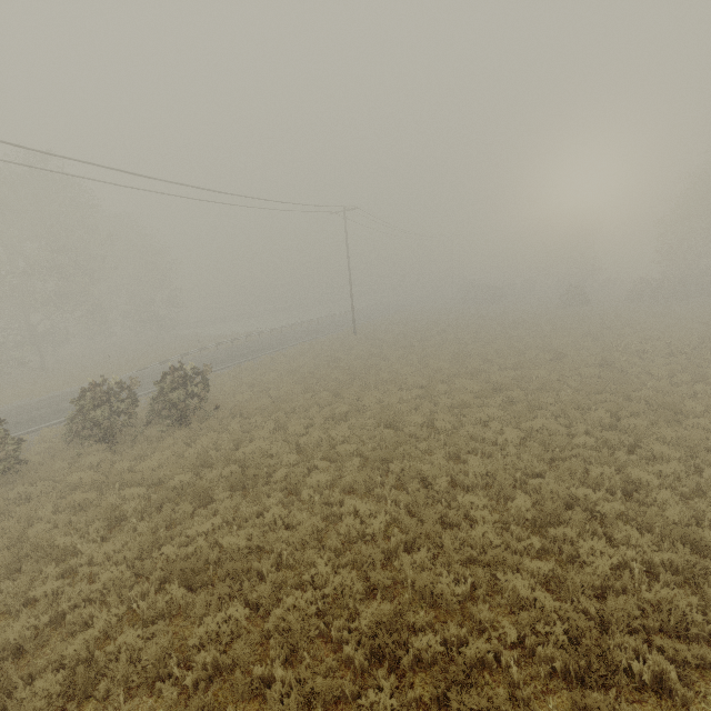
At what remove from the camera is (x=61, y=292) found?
99.8 feet

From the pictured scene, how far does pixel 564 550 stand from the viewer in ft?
22.4

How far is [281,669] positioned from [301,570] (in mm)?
2187

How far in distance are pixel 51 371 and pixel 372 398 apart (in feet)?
106

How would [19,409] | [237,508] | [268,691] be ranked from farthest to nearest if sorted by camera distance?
[19,409], [237,508], [268,691]

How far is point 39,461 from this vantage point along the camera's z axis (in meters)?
13.2

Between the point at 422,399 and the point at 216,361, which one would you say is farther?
the point at 216,361

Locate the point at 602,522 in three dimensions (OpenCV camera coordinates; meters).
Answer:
(5.41, 3.66, 7.78)

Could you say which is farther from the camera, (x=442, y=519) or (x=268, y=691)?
(x=442, y=519)

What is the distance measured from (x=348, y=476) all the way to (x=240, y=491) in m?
3.08

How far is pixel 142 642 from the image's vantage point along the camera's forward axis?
5781mm

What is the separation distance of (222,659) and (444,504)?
536cm

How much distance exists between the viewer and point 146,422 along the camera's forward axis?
15.0 m

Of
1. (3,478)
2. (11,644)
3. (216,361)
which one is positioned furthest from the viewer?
(216,361)

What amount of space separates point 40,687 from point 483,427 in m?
11.8

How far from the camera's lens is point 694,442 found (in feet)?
31.7

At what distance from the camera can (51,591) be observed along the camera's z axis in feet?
23.5

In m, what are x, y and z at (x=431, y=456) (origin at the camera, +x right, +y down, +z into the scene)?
(2.43, 3.21, 11.36)

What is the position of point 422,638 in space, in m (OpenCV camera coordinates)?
(1.00, 4.20, 5.28)

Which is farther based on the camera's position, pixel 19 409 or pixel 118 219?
pixel 118 219
